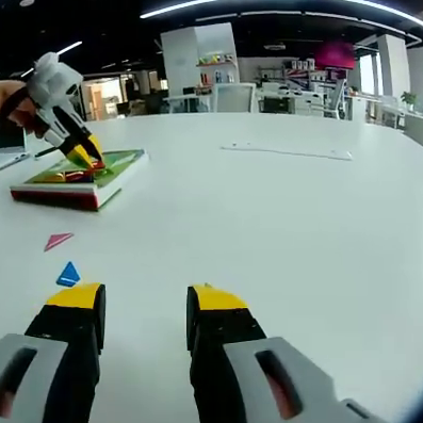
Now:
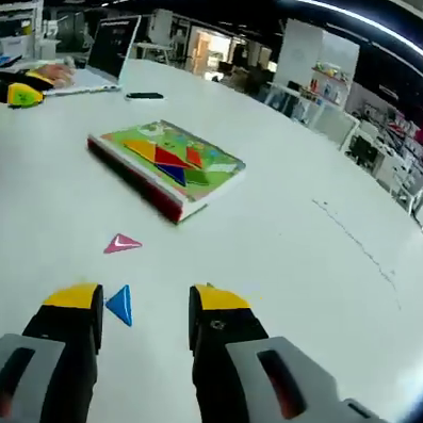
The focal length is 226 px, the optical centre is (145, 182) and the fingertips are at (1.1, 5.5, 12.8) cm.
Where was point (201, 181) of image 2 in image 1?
[107, 173]
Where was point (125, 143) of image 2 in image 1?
[39, 180]
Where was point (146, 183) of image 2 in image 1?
[62, 194]
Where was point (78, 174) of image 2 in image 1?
[9, 216]
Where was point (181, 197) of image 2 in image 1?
[91, 186]
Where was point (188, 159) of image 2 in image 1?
[93, 168]
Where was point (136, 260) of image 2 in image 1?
[73, 246]
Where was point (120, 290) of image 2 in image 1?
[65, 268]
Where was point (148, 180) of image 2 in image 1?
[63, 191]
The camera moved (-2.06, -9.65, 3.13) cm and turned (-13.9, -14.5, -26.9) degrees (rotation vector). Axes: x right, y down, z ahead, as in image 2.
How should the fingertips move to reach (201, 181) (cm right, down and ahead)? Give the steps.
Same point in image 1: (107, 173)
Lens distortion: small
Without the rotation = (107, 173) rotated by (13.9, 14.5, 26.9) degrees = (184, 115)
Disparity in y = 115 − 181 = -66 px
Pixels from centre = 115 − 182 = -67 px
Depth = (focal length × move down − pixels from centre × move ahead) ÷ disparity = (226 × (-9.65) − (-67) × 3.13) ÷ (-66) = (-2180.9 − (-209.71)) ÷ (-66) = -1971.19 ÷ (-66) = 29.9 cm
Right of the camera ≈ 7.7 cm
Down from the camera ≈ -0.1 cm
From the fingertips = (right, down, depth) − fingertips = (7.7, -0.1, 29.9) − (1.1, 5.5, 12.8) = (6.6, -5.6, 17.1) cm
Is that point where the fingertips would close? no
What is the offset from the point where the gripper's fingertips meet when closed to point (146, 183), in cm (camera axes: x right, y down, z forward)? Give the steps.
Same point in image 1: (62, 194)
Lens distortion: small
Without the rotation = (62, 194) rotated by (13.9, 14.5, 26.9) degrees = (135, 116)
Disparity in y = 116 − 183 = -67 px
Pixels from centre = 116 − 182 = -66 px
Depth = (focal length × move down − pixels from centre × move ahead) ÷ disparity = (226 × (-9.65) − (-66) × 3.13) ÷ (-67) = (-2180.9 − (-206.58)) ÷ (-67) = -1974.32 ÷ (-67) = 29.5 cm
Right of the camera = (x − centre x) × depth ÷ focal length = (146 − 145) × 29.5 ÷ 226 = 0.1 cm
Down from the camera = (y − centre y) × depth ÷ focal length = (183 − 182) × 29.5 ÷ 226 = 0.1 cm
From the fingertips = (right, down, depth) − fingertips = (0.1, 0.1, 29.5) − (1.1, 5.5, 12.8) = (-1.0, -5.4, 16.7) cm
Is that point where the fingertips would close? no
